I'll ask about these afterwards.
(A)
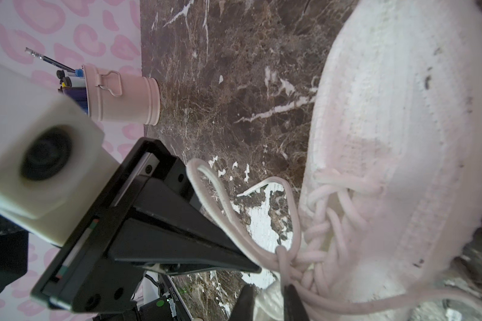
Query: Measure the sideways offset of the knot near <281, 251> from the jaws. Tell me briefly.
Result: Around 0.3 inches to the right.
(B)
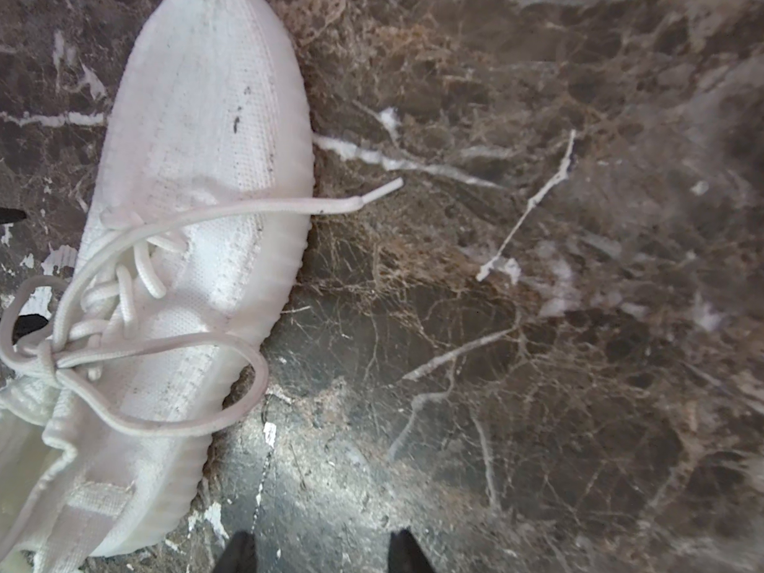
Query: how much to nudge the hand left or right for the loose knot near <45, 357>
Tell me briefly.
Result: Estimate: 3.8 inches to the left.
